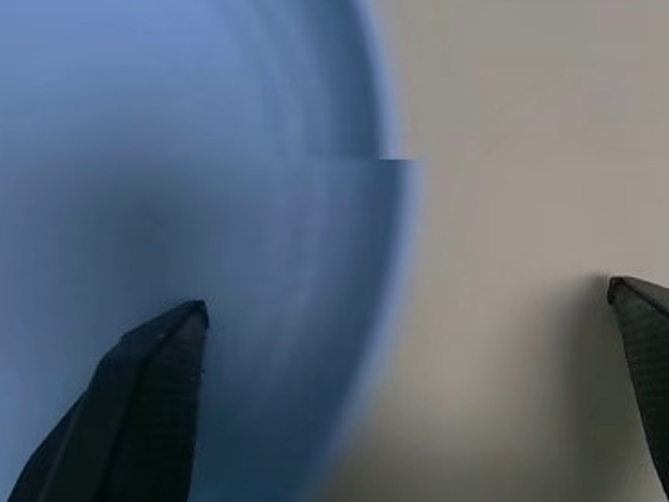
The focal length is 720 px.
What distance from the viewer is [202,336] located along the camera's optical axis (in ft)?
0.41

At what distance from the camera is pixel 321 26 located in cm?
14.9

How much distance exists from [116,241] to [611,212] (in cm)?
9.7

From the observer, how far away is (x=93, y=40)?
15.3 centimetres

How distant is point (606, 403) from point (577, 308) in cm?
1.8

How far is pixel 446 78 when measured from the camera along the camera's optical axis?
0.468 ft

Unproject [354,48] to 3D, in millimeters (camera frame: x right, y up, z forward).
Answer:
(4, 41, 147)

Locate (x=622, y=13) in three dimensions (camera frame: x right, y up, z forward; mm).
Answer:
(58, 48, 144)

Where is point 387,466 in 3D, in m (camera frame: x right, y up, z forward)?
(0.010, -0.040, 0.130)

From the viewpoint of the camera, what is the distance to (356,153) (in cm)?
14.4

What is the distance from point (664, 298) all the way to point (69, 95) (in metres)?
0.12

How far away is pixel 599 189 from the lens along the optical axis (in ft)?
0.44

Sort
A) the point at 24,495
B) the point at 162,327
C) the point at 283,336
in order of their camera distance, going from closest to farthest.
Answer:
1. the point at 24,495
2. the point at 162,327
3. the point at 283,336

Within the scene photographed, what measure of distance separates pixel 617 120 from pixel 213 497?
4.20 inches

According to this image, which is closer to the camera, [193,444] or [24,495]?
[24,495]

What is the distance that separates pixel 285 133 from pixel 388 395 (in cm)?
5.7

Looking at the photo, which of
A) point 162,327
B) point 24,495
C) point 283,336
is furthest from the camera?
point 283,336

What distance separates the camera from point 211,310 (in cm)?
14.1

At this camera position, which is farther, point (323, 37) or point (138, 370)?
point (323, 37)

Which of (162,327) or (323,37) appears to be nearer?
(162,327)

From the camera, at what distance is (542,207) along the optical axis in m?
0.14

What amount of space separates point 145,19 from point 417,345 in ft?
0.29

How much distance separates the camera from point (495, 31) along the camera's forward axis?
0.474 feet
